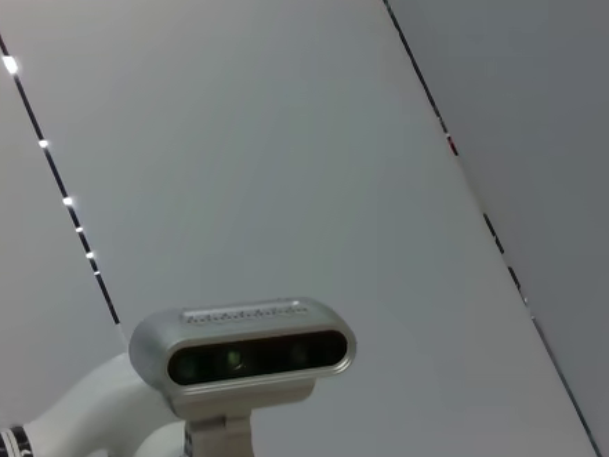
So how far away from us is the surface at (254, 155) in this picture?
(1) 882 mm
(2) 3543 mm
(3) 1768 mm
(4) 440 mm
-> (1) 882 mm
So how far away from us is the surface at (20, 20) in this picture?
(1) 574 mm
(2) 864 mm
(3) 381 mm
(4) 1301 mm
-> (2) 864 mm
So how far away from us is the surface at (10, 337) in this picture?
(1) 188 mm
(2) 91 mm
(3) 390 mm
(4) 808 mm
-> (4) 808 mm
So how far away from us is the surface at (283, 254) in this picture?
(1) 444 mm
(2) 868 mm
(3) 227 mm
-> (2) 868 mm
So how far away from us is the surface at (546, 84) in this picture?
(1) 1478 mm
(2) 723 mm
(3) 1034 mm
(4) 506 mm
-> (2) 723 mm
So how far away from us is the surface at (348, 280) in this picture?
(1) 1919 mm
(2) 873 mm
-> (2) 873 mm
